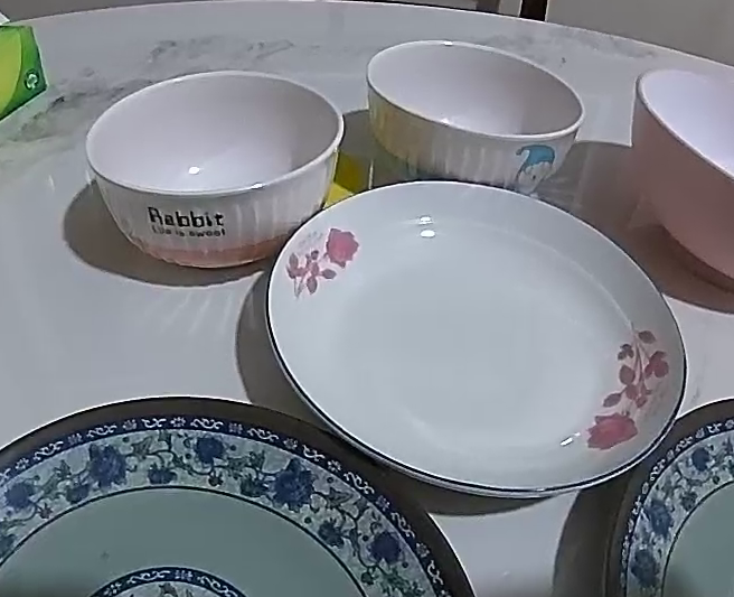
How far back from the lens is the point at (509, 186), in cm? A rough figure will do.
33
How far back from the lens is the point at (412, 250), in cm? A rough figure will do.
32
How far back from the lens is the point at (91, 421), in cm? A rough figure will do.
22
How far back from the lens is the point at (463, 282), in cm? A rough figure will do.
31
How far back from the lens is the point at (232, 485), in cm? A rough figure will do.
22
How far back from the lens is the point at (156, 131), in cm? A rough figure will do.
33
